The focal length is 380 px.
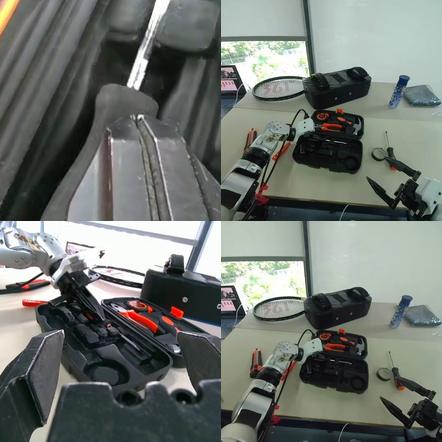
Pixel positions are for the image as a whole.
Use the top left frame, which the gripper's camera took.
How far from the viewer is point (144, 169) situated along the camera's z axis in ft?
0.30

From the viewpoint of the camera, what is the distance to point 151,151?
100 mm

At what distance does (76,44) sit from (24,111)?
0.082 feet

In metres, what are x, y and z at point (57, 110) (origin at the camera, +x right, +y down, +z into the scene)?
(-0.015, 0.000, 0.103)

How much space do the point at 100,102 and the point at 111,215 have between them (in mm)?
43

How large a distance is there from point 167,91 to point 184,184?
0.108ft

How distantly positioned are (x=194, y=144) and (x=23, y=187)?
0.04 meters

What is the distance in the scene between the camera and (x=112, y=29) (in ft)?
0.38

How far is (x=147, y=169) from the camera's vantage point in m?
0.09

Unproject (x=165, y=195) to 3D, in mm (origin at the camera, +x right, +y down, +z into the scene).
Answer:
(11, 17, 76)

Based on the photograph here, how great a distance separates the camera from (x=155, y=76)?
114mm

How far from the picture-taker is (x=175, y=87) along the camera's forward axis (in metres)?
0.11

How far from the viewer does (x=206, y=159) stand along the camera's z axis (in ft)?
0.31

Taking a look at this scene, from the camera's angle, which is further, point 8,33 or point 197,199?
point 8,33

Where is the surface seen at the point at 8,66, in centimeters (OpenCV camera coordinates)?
(-2.9, -1.3, 10.9)

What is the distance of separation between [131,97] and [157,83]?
0.01 m

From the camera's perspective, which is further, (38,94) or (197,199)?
(38,94)

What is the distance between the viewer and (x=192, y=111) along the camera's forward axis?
4.01 inches

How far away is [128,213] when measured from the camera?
0.07m

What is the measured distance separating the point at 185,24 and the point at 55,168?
5.7cm
